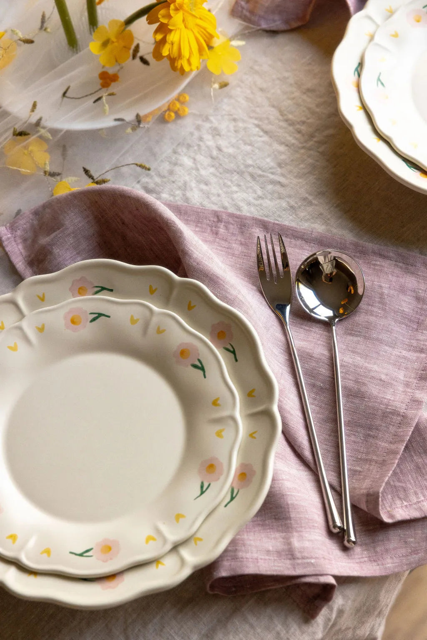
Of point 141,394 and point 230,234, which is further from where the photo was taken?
point 230,234

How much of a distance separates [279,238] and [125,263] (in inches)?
8.1

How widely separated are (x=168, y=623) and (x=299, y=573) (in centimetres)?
13

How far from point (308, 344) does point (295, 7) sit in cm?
55

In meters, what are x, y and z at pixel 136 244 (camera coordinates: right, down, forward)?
(-0.09, -0.09, 0.61)

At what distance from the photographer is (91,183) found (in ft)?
2.33

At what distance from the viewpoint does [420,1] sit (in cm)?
75

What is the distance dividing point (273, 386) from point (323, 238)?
26 centimetres

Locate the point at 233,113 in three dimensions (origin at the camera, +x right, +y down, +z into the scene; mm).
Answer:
(28, -296, 758)

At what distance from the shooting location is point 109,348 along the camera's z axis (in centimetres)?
52

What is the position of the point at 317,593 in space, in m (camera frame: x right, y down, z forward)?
(0.10, 0.26, 0.50)

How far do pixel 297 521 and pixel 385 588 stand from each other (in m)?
0.12

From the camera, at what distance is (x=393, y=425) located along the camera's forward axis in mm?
549

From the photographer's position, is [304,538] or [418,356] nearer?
[304,538]

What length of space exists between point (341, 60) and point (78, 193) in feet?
1.25

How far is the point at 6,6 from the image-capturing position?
73 centimetres

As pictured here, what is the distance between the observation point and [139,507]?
46 cm

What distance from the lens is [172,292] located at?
524mm

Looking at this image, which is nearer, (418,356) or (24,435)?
(24,435)

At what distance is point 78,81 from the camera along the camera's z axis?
2.27ft

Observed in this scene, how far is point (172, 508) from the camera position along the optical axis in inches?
17.7
